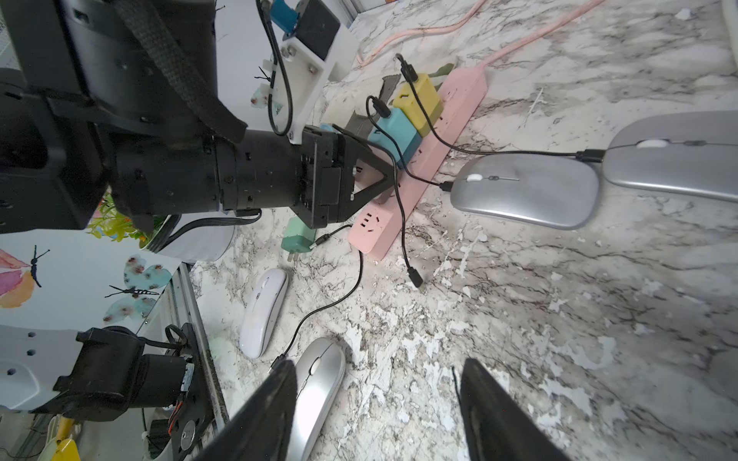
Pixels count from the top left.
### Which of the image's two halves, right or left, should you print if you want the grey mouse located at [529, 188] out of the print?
left

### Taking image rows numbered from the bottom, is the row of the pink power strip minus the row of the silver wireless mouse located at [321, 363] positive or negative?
positive

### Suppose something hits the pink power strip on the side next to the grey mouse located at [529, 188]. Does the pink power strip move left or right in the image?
left

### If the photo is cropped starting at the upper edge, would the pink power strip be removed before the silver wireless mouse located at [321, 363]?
yes

